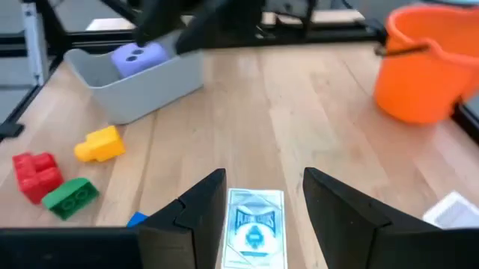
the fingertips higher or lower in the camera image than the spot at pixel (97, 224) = higher
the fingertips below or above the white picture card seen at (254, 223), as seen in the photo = above
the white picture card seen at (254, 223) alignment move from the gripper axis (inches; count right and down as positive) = 0.2, 5.0
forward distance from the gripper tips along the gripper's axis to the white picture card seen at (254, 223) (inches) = 4.6
